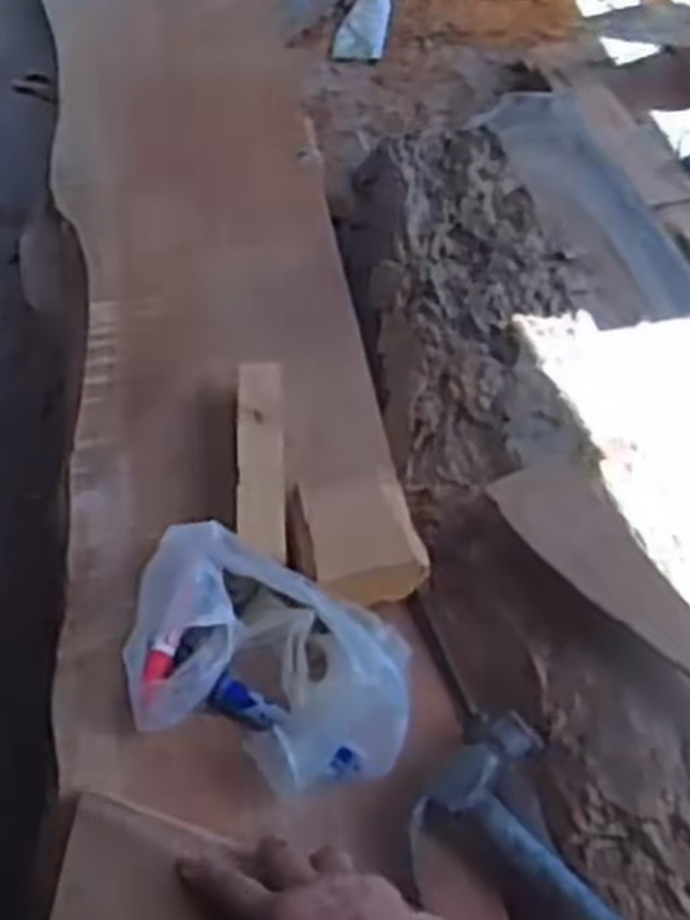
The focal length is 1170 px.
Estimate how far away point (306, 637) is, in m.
0.679
